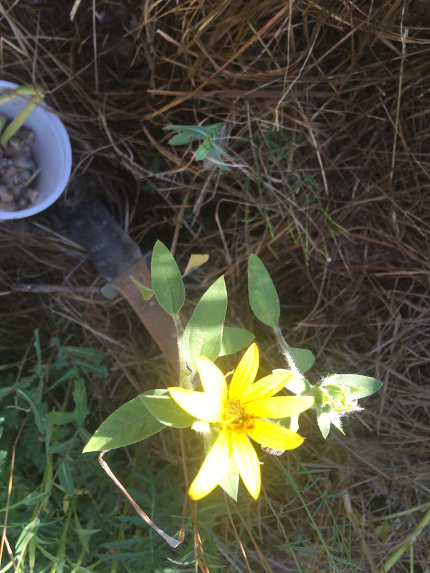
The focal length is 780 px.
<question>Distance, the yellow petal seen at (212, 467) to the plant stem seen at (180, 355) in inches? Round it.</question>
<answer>3</answer>
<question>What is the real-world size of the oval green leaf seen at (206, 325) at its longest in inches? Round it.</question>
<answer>2</answer>
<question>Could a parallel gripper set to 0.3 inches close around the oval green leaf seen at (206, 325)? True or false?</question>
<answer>false</answer>
